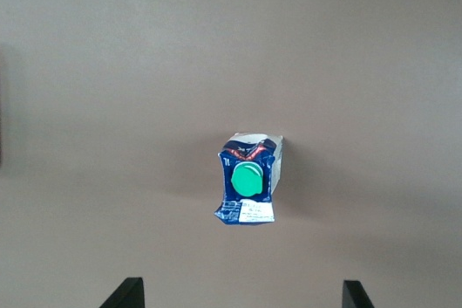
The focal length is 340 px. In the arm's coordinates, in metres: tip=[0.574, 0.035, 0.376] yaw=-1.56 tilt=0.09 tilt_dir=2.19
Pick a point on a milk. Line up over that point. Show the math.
Milk: at (247, 181)
Spot straight below the gripper: (269, 197)
Gap right in the image ≈ -0.020 m
Gap up in the image ≈ 0.017 m
Image right, in the arm's axes = (cos(yaw), sin(yaw)) = (cos(-1.56), sin(-1.56)) = (0.011, -1.000)
Image up, in the arm's axes = (-sin(yaw), cos(yaw)) = (1.000, 0.011)
Move = gap right · image right + gap up · image up = -0.020 · (0.011, -1.000) + 0.017 · (1.000, 0.011) = (0.017, 0.020) m
Target = tip + move = (0.574, 0.035) + (0.017, 0.020) = (0.591, 0.055) m
Distance to move = √(0.017² + 0.020²) = 0.026 m
Lined up already (within 0.02 m)? 0.026 ≥ 0.02, so no
